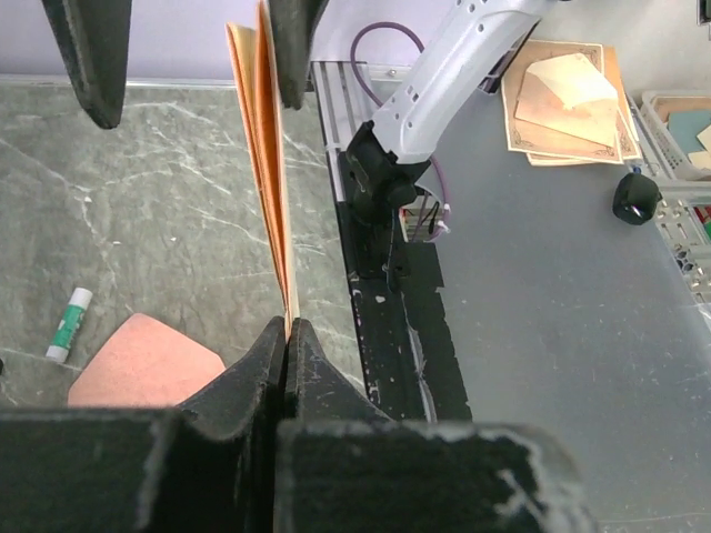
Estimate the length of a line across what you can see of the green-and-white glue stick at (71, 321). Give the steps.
Actual size ≈ 8.2 cm
Edge pixels: (54, 360), (85, 289)
Size in pixels = √((85 - 54)² + (360 - 289)²) = 77 px
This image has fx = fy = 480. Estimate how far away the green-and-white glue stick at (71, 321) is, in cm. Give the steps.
Depth = focal length · actual size / size in pixels = 480 · 8.2 / 77 = 51.1 cm
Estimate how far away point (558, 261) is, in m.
0.67
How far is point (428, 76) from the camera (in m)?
0.45
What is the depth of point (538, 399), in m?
0.57
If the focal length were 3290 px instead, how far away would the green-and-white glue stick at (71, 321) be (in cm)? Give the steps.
Depth = focal length · actual size / size in pixels = 3290 · 8.2 / 77 = 350.4 cm
